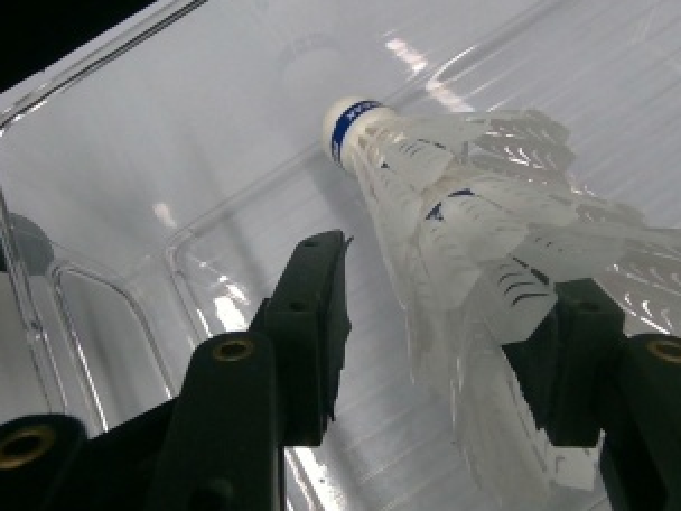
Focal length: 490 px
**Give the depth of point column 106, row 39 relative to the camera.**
25.3 cm.

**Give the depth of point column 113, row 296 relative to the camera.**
19.9 cm.

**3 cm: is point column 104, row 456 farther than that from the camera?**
Yep.

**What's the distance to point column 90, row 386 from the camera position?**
18.9 cm.

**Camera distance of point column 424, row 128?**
12.5 cm.

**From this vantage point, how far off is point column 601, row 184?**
15.7 cm.

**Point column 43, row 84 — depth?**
25.3 cm.

